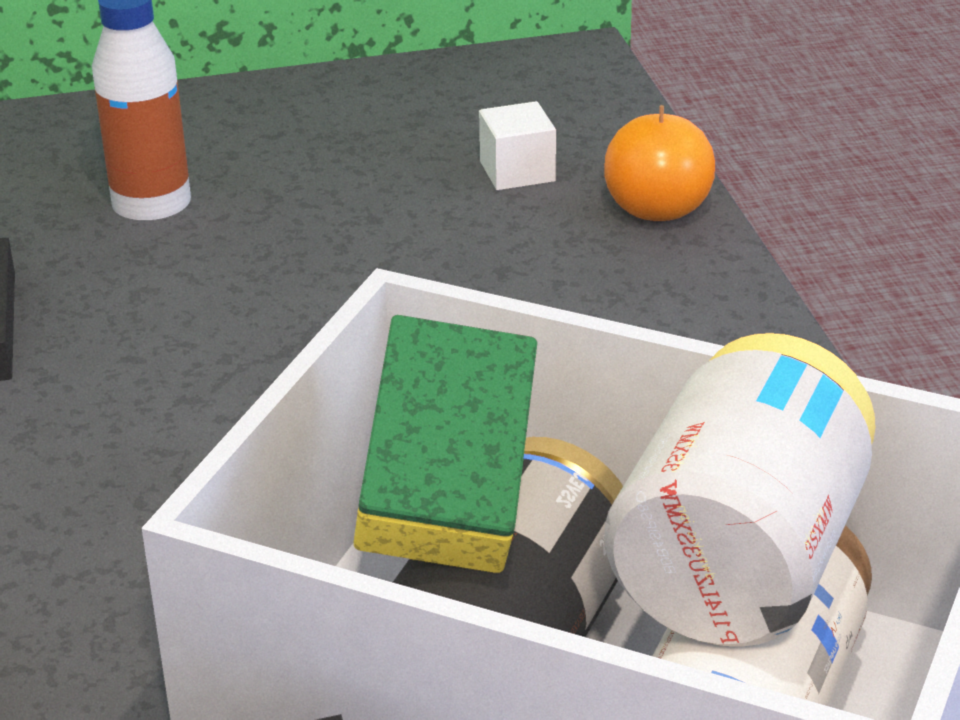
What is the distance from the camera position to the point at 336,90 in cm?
130.5

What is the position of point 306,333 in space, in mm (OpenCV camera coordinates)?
(-94, -14, 1068)

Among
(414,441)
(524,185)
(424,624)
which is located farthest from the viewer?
(524,185)

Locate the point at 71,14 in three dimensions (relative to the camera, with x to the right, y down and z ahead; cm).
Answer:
(-26.6, -22.5, 128.1)

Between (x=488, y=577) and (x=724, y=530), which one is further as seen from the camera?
(x=488, y=577)

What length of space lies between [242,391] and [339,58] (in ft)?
1.274

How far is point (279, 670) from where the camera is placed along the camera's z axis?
29.81 inches

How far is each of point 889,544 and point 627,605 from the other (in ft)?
0.389

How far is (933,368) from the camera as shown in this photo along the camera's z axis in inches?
89.16

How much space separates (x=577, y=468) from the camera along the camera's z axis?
2.764ft

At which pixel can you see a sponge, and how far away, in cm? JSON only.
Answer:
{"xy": [447, 444], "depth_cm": 77.0}

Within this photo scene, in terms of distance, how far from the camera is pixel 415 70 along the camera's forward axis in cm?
132.7

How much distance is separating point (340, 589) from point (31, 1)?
2.226ft

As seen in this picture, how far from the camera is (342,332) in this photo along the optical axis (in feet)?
2.804

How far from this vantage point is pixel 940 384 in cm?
223.9

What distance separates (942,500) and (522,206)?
0.418 metres

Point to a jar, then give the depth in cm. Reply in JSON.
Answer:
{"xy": [744, 491], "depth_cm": 70.7}

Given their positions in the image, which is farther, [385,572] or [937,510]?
[385,572]

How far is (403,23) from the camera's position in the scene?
133.9cm
